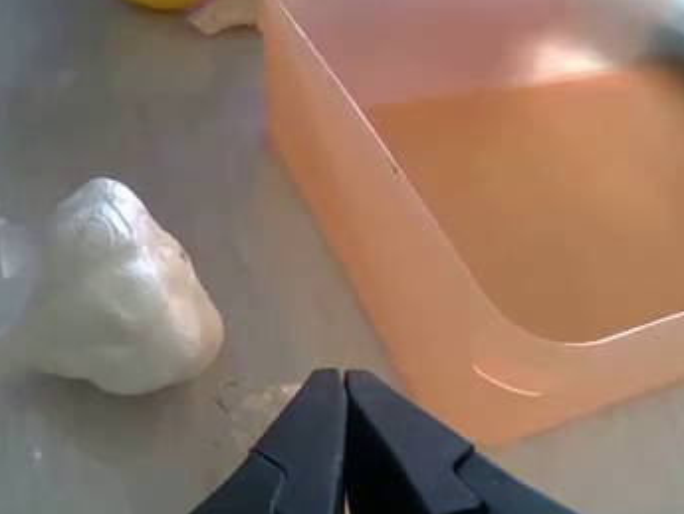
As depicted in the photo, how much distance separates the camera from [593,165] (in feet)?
1.003

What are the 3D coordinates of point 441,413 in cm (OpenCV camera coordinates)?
(2.9, 4.6, 19.1)

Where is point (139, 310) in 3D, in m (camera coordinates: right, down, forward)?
(-0.051, 0.014, 0.159)

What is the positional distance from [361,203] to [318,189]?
4.1 centimetres

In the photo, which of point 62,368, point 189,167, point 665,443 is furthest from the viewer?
point 189,167

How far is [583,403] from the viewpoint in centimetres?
20.4

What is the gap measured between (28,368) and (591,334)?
7.54 inches

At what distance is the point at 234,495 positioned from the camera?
0.063 m

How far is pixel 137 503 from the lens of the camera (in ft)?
0.550

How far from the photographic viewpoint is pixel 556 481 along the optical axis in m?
0.194

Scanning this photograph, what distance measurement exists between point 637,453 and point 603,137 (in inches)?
6.65

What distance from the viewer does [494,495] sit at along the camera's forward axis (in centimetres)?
6.5

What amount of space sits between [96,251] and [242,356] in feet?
0.215

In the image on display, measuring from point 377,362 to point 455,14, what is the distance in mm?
166

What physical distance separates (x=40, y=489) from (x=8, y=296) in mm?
69

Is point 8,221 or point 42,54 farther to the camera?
point 42,54

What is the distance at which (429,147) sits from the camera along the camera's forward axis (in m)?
0.293

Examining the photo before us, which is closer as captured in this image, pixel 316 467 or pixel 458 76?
pixel 316 467

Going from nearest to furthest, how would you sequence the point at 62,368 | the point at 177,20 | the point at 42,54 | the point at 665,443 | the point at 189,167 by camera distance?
the point at 62,368 → the point at 665,443 → the point at 189,167 → the point at 42,54 → the point at 177,20

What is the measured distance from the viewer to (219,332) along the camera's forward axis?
0.615ft

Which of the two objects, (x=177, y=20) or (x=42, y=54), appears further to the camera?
(x=177, y=20)

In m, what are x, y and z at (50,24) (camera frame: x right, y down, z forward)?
(-0.146, -0.116, 0.314)

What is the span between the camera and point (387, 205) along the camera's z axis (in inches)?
7.18
